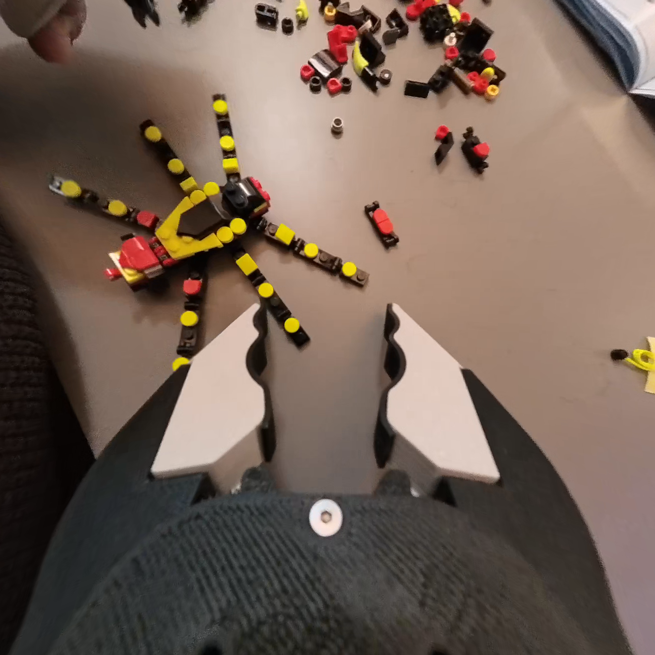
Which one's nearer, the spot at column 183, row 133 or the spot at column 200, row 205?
Comparing how far the spot at column 183, row 133 and the spot at column 200, row 205 are from the camera, the nearer is the spot at column 200, row 205.
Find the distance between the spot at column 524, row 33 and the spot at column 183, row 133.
The straight-line distance between the spot at column 524, row 33 and the spot at column 183, row 133 is 9.7 inches.
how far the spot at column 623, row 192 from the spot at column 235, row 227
The segment joining the spot at column 623, row 192 and the spot at column 235, row 227 has a length of 10.0 inches.
